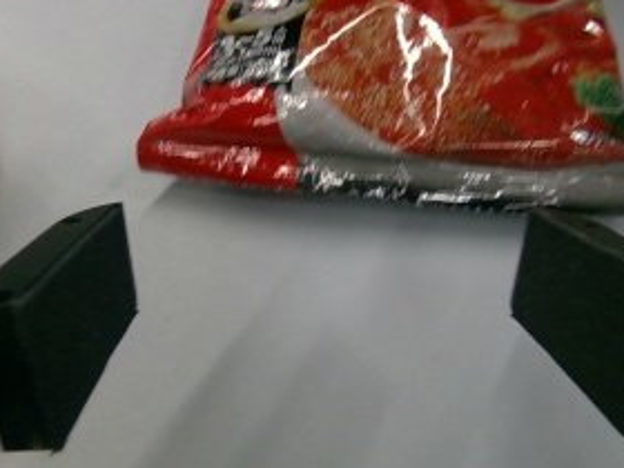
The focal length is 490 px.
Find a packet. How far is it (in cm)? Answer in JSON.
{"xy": [422, 90], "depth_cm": 14.6}
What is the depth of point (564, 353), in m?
0.088
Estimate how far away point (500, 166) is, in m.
0.143
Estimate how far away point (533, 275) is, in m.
0.096
